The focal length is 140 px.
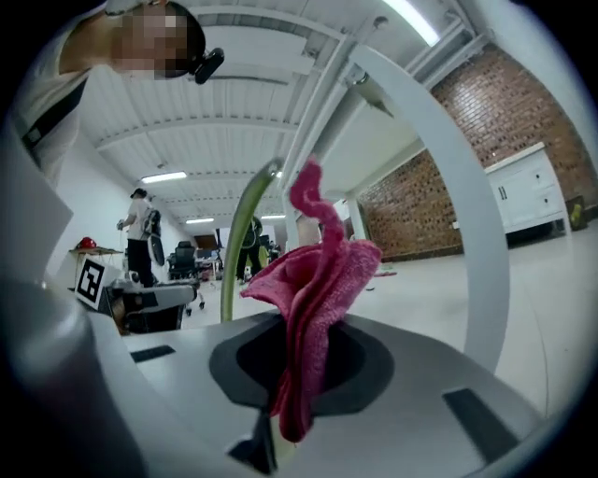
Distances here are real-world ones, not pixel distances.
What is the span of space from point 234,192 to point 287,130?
3042mm

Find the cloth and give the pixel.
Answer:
[313,294]

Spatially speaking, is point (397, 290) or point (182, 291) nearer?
point (182, 291)

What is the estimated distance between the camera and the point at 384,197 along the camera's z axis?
7.883 ft

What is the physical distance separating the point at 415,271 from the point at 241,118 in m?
3.434

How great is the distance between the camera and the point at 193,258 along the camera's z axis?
297.7 cm

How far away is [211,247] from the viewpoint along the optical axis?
654.7 cm

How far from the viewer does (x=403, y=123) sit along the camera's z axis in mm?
385

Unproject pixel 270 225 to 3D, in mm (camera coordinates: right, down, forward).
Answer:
(-1514, -622, 6495)

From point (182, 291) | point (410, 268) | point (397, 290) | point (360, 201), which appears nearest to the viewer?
point (182, 291)

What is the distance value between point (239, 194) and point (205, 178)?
4.943 feet

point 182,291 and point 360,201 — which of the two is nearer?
point 182,291

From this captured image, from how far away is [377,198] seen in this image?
2.568 meters

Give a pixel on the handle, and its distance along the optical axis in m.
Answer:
(233, 246), 0.164 m

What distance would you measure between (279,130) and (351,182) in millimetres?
2313

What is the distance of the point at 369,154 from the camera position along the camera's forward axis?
572 mm

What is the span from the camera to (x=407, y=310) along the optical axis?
462mm

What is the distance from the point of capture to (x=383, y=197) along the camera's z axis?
7.946ft

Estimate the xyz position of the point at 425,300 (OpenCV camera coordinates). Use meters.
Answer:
(0.559, 0.280, 0.490)
